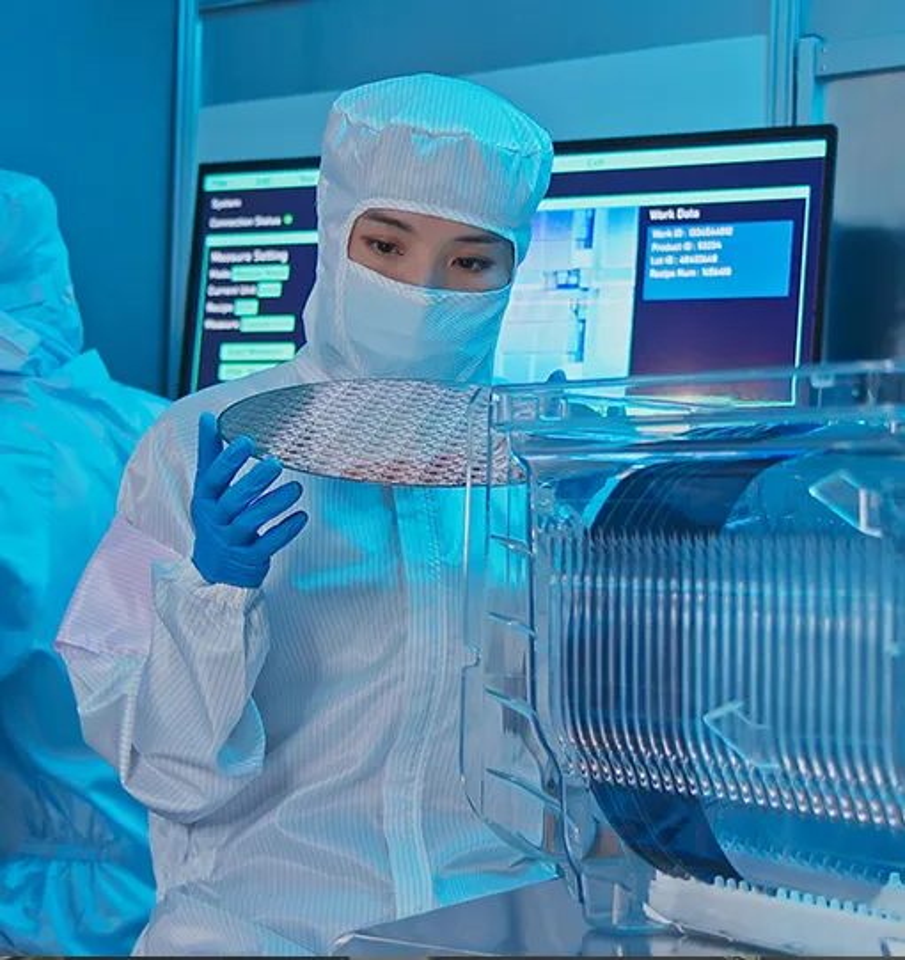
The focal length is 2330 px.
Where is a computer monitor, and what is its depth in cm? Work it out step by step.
Location: (586, 259)
Edges: (192, 281), (826, 243)
Span in pixels = sqrt((826 - 192)^2 + (281 - 243)^2) = 635 px
Actual span: about 80.6 cm
Distance from the camera = focal length * actual span / span in pixels = 2330 * 80.6 / 635 = 295.7 cm
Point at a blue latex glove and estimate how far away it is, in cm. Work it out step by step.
Location: (238, 511)
Edges: (215, 417), (249, 588)
Span in pixels = sqrt((249 - 215)^2 + (588 - 417)^2) = 174 px
Actual span: about 14.6 cm
Distance from the camera = focal length * actual span / span in pixels = 2330 * 14.6 / 174 = 195.5 cm
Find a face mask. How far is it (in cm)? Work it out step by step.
Location: (417, 329)
Edges: (338, 314), (495, 343)
Span in pixels = sqrt((495 - 338)^2 + (343 - 314)^2) = 160 px
Actual span: about 15.3 cm
Distance from the camera = focal length * actual span / span in pixels = 2330 * 15.3 / 160 = 222.8 cm
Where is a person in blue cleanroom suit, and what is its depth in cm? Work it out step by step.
Location: (336, 602)
Edges: (229, 950), (428, 77)
Span in pixels = sqrt((428 - 229)^2 + (950 - 77)^2) = 895 px
Actual span: about 83.7 cm
Distance from the camera = focal length * actual span / span in pixels = 2330 * 83.7 / 895 = 217.9 cm
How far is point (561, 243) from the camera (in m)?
3.000
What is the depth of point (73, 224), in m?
3.342
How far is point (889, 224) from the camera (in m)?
2.898
